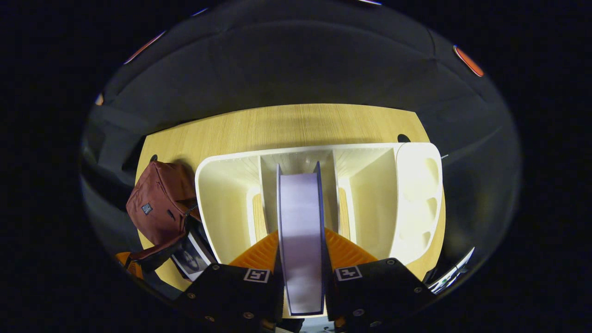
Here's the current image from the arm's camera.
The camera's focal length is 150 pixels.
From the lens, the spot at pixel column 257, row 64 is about 0.18 m away.
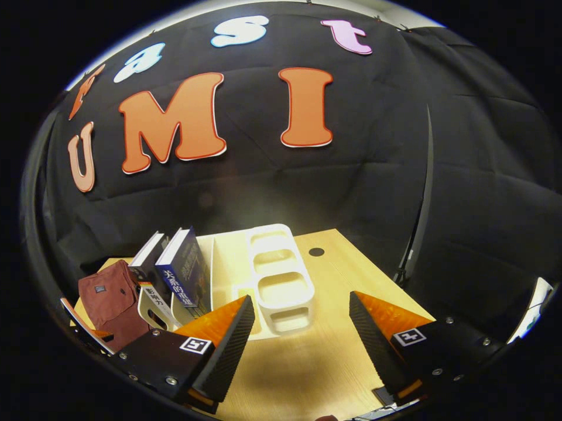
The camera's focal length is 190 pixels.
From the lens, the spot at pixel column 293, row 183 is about 0.59 m away.
